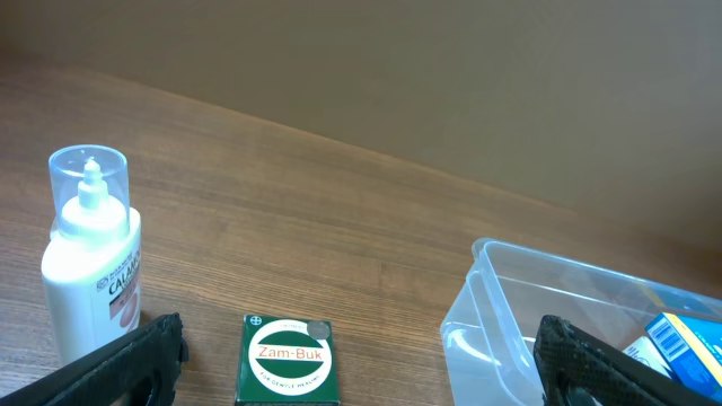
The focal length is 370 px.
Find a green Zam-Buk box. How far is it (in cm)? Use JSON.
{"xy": [287, 364], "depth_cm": 23.6}
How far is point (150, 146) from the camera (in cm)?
43.6
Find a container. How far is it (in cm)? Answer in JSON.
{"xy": [527, 283], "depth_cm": 31.8}
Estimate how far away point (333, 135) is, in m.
0.611
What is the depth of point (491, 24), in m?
0.513
